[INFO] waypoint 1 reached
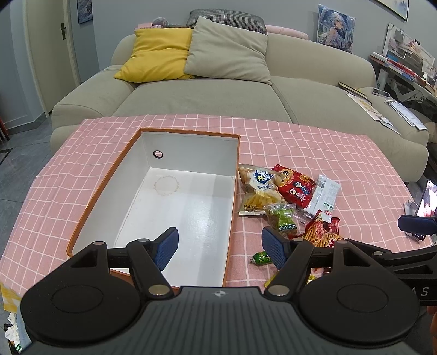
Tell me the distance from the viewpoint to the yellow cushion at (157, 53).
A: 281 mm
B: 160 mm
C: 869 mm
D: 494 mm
C: 869 mm
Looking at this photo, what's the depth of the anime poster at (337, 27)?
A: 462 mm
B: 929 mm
B: 929 mm
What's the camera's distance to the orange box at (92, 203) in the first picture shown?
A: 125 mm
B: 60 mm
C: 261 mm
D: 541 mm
C: 261 mm
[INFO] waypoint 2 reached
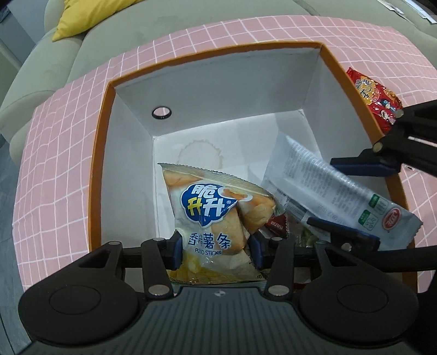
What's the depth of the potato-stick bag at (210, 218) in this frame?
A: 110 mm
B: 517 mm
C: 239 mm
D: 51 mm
A: 110 mm
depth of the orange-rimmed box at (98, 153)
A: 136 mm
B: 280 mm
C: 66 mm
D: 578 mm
A: 136 mm
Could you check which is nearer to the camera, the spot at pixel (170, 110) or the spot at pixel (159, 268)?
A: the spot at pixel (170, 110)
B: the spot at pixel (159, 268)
B: the spot at pixel (159, 268)
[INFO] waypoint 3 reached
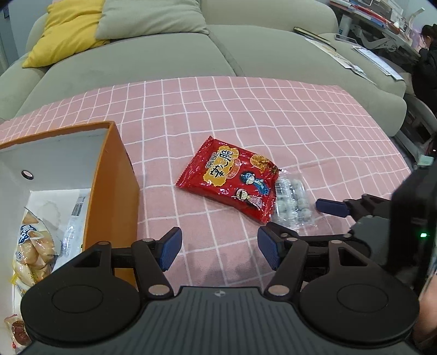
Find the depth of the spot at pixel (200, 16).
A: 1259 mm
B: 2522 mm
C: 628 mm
C: 628 mm
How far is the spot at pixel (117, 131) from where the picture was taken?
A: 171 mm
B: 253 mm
A: 171 mm
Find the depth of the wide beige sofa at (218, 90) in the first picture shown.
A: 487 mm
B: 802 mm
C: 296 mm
B: 802 mm
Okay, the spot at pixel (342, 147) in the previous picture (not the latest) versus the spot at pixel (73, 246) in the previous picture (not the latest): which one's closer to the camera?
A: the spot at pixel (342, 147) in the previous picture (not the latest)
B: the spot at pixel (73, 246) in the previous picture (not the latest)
A: the spot at pixel (342, 147) in the previous picture (not the latest)
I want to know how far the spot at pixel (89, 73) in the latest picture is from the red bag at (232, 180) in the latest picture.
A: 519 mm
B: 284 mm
A: 519 mm
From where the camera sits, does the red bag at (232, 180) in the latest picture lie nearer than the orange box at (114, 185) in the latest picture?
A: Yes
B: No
B: No
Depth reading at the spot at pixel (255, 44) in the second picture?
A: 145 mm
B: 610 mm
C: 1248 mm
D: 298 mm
A: 145 mm
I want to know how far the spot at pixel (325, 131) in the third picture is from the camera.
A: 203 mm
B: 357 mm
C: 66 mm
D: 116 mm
B: 357 mm
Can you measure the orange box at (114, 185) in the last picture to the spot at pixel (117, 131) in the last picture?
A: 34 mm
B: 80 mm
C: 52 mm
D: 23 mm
C: 52 mm
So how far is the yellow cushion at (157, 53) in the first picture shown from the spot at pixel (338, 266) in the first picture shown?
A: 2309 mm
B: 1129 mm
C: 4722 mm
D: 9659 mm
B: 1129 mm
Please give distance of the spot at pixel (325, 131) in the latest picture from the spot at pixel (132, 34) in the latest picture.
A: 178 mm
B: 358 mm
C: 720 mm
C: 720 mm
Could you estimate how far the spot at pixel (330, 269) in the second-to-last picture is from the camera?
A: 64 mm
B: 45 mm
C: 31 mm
A: 64 mm
